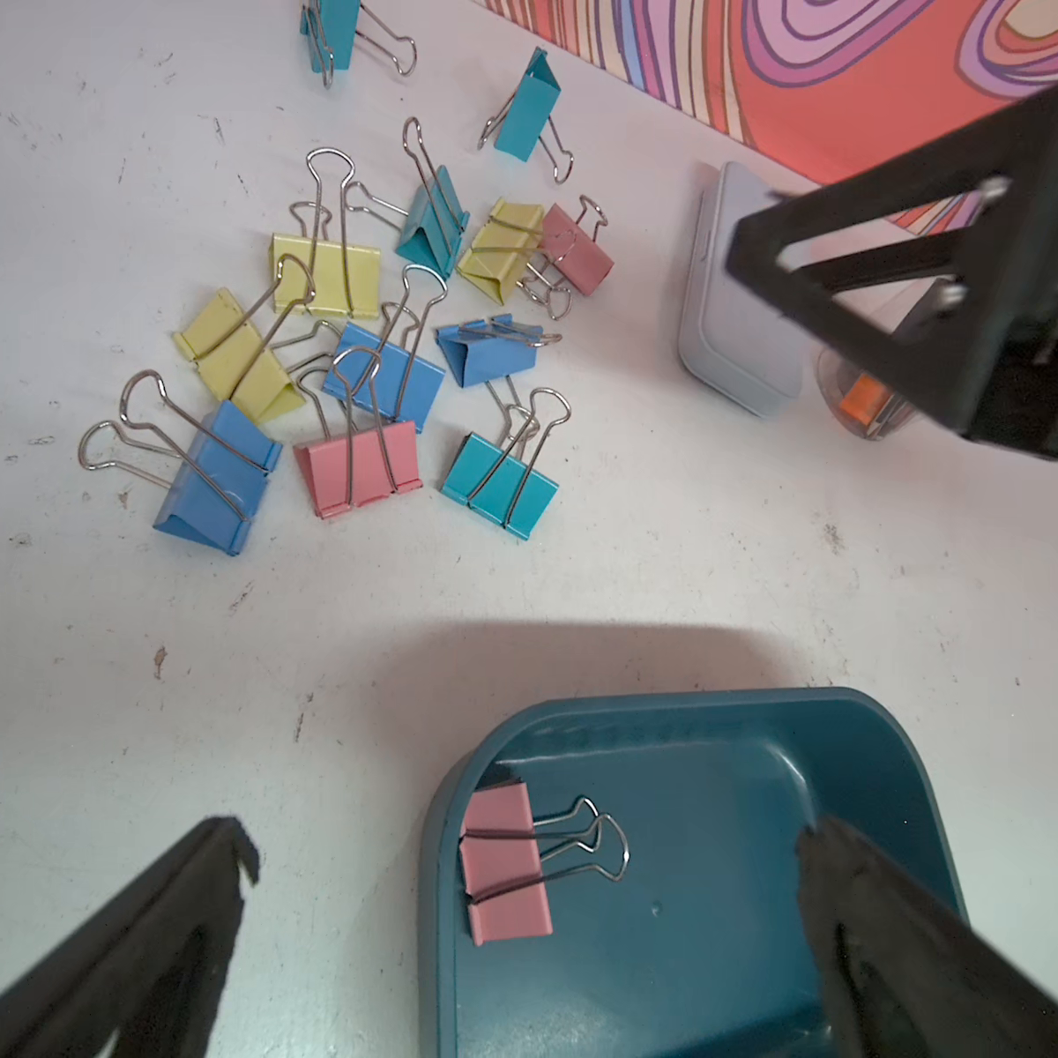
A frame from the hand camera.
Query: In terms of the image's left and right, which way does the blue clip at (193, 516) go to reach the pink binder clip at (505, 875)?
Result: right
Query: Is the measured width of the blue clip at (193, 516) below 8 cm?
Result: Yes
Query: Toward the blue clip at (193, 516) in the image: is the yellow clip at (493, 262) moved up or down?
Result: down
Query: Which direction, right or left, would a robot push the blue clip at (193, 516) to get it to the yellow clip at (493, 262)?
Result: right
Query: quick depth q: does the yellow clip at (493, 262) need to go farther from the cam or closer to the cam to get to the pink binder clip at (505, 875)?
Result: closer
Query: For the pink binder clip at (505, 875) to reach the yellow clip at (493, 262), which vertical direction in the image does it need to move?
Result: up
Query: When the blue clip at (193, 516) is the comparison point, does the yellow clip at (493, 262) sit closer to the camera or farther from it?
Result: farther
